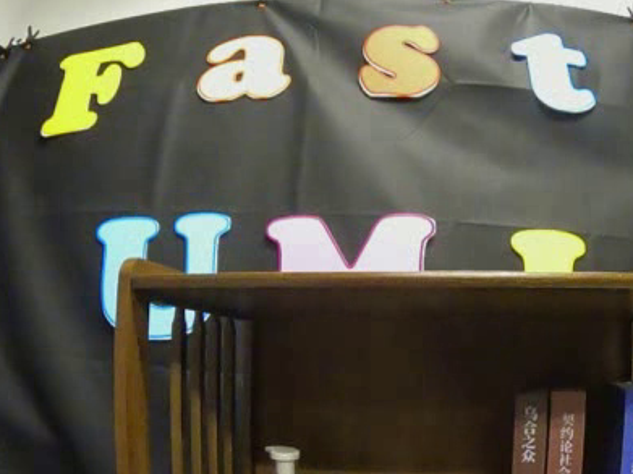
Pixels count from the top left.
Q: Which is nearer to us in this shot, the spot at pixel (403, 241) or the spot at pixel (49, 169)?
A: spot at pixel (403, 241)
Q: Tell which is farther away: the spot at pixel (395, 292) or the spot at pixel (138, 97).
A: spot at pixel (138, 97)
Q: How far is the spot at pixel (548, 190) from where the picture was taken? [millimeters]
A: 1129
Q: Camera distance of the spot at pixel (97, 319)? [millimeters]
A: 1154
